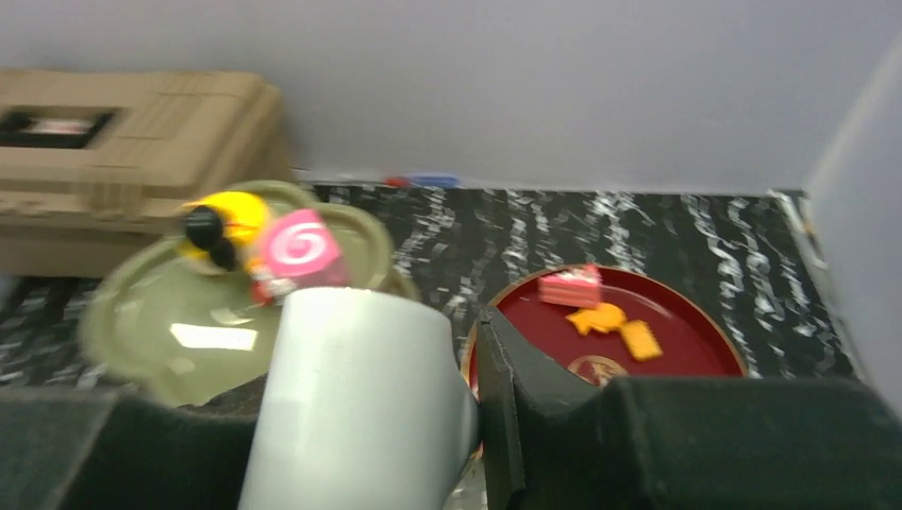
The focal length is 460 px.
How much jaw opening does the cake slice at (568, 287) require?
Probably around 1.8 in.
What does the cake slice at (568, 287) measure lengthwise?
Looks like 2.9 in.
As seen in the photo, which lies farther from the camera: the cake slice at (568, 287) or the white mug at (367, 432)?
The cake slice.
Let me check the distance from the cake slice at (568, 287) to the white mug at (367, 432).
About 20.1 in, straight-line.
